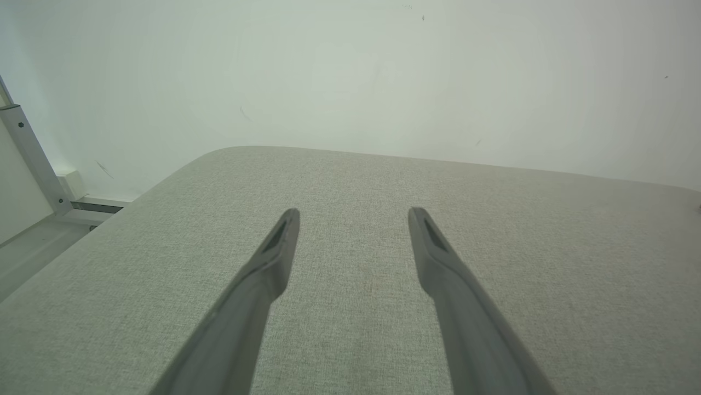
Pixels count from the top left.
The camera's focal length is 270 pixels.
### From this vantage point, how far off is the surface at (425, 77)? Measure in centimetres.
57.8 centimetres

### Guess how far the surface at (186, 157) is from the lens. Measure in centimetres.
71.2 centimetres

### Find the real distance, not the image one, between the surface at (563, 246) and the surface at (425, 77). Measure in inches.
17.7 inches

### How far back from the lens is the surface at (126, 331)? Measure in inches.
7.7 inches

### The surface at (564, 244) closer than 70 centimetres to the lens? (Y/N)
Y

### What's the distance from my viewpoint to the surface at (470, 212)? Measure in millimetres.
324 millimetres

